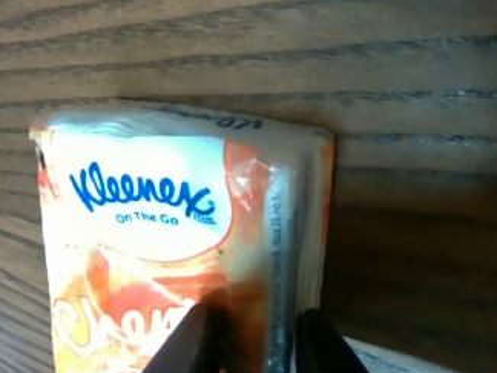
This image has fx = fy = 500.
the orange Kleenex packet at (161,229) lateral position vs fingertips	Left by 18 mm.
Cam view up-or-down from the tool axis for the orange Kleenex packet at (161,229)	Up.
